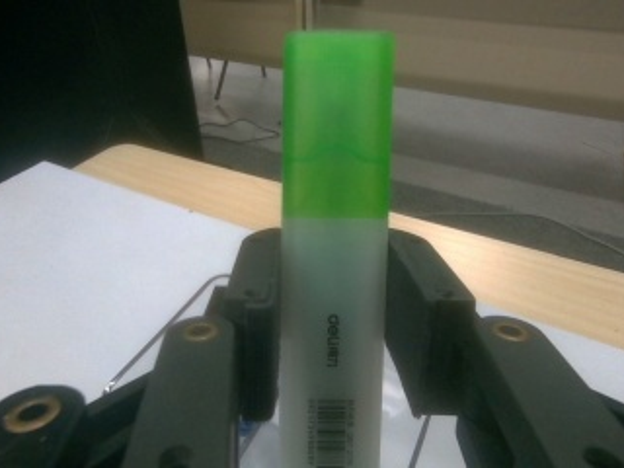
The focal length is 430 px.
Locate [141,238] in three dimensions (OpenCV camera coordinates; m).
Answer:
(-0.135, 0.004, 0.330)

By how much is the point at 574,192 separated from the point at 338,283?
1.799 meters

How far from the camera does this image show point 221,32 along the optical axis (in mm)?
1656

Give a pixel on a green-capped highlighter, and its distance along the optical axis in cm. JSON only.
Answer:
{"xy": [336, 195], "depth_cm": 7.7}

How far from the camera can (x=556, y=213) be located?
1493 mm

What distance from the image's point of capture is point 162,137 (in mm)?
1236

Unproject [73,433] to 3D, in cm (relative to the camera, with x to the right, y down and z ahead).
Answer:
(-3.0, 2.5, 5.2)

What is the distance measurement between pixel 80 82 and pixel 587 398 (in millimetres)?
1113

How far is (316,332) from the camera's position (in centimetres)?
7.9

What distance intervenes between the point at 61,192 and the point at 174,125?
951 mm

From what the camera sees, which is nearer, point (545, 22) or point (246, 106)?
point (545, 22)

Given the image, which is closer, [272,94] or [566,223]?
[566,223]

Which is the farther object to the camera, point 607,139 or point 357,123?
point 607,139

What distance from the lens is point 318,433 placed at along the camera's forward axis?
0.081m

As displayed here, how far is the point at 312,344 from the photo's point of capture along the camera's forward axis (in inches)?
3.12

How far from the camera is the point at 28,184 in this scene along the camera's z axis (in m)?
0.391

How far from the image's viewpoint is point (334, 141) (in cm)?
7.6
